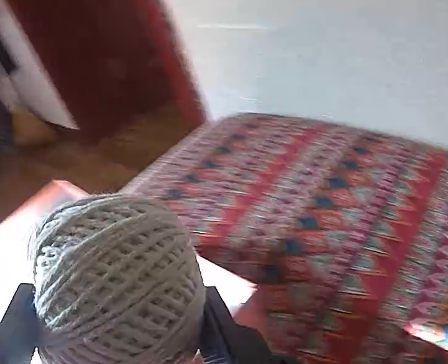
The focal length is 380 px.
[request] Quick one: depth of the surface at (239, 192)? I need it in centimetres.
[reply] Roughly 52.9cm.
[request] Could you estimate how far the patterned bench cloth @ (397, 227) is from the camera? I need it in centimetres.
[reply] I'd say 41.0cm.
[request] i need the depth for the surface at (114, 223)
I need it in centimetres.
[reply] I'd estimate 10.4cm.
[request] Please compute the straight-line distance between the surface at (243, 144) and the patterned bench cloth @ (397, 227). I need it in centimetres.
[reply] approx 29.3cm
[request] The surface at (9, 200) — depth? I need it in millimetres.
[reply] It's about 1600mm away.
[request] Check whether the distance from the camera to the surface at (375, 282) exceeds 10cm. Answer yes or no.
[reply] Yes
